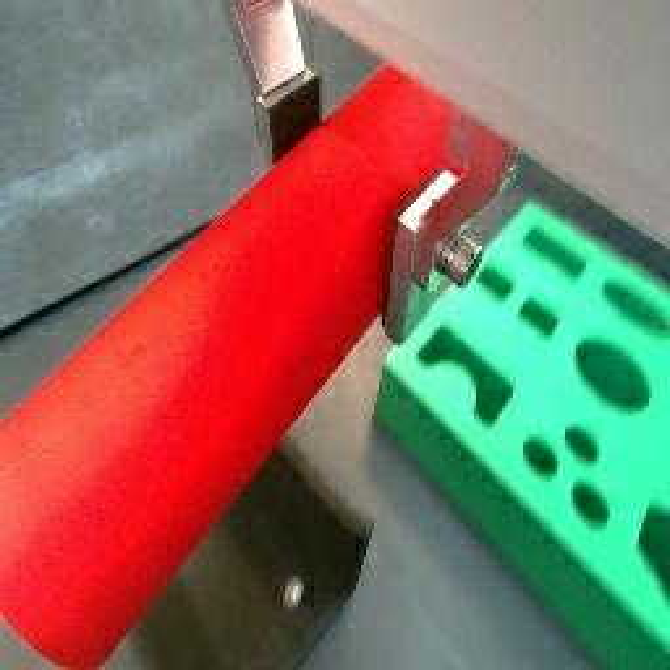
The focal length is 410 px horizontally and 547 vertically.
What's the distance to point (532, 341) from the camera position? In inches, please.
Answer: approx. 12.0 inches
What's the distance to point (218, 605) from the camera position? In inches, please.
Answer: approx. 9.2 inches
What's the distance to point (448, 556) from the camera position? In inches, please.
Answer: approx. 10.5 inches
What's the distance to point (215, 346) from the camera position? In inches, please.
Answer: approx. 4.1 inches
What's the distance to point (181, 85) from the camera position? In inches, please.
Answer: approx. 16.1 inches
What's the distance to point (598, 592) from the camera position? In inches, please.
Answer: approx. 8.7 inches
